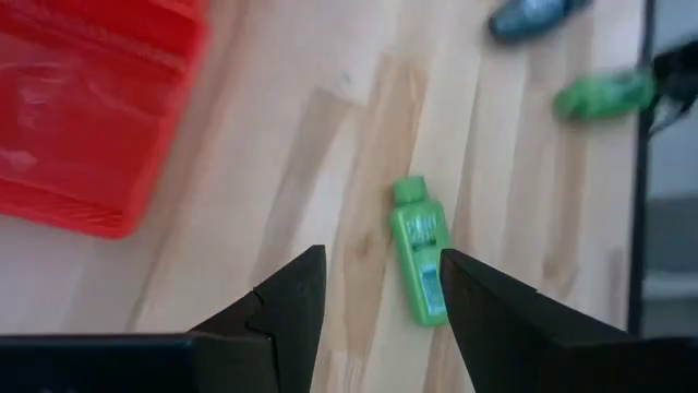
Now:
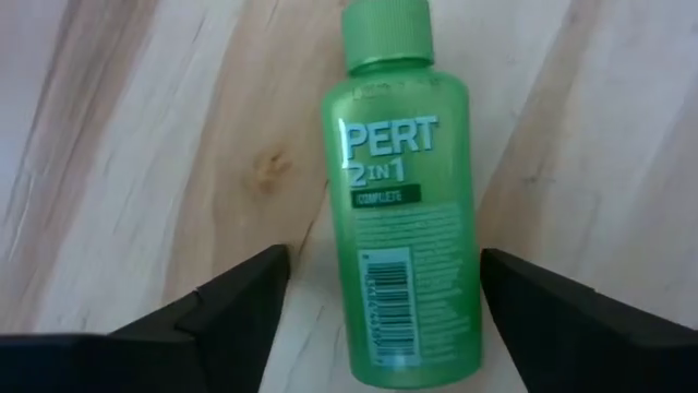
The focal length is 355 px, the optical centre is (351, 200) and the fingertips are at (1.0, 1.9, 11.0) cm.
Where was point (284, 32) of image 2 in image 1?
[366, 187]
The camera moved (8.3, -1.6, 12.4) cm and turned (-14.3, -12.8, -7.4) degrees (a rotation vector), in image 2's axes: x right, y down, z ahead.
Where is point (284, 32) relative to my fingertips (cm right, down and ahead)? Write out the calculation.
Match in image 1: (366, 187)
Lens distortion: small
Without the rotation = (366, 187) rotated by (14.3, 12.8, 7.4) degrees = (458, 101)
Parallax in x = 458 - 284 = 174 px
Pixels from centre = 458 - 351 = 107 px
Depth = (focal length × move right - pixels from centre × move ahead) / parallax = (355 × 8.3 - 107 × 12.4) / 174 = (2946.5 - 1326.8) / 174 = 1619.7 / 174 = 9.3 cm
Right of the camera = (x - centre x) × depth / focal length = (284 - 351) × 9.3 / 355 = -1.8 cm
Down from the camera = (y - centre y) × depth / focal length = (32 - 200) × 9.3 / 355 = -4.4 cm
From the fingertips = (right, down, depth) - fingertips = (-1.8, -4.4, 9.3) - (1.0, 1.9, 11.0) = (-2.8, -6.3, -1.7) cm
Would closing now pinch that exact spot? no
